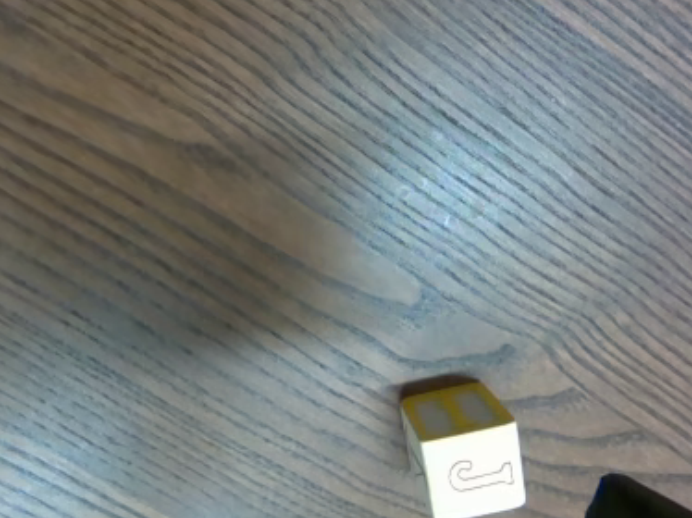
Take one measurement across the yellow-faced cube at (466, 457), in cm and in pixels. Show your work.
Physical size ≈ 4.5 cm
Edges: (451, 379), (477, 515)
Size in the image = √((477 − 451)² + (515 − 379)²) = 138 px
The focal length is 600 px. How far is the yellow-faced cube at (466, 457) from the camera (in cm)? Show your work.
Distance = focal length × physical size ÷ size in the image = 600 × 4.5 ÷ 138 = 19.6 cm
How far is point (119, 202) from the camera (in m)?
0.188
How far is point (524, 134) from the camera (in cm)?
18.5
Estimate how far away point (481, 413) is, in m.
0.189
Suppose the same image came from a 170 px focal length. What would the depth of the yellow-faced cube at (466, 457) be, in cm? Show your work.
Distance = focal length × physical size ÷ size in the image = 170 × 4.5 ÷ 138 = 5.5 cm
